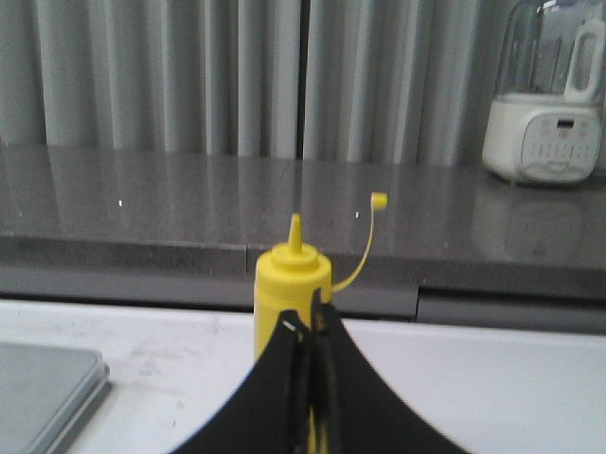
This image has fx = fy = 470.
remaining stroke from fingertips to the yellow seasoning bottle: 0.220 m
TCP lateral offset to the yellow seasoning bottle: Left: 0.012 m
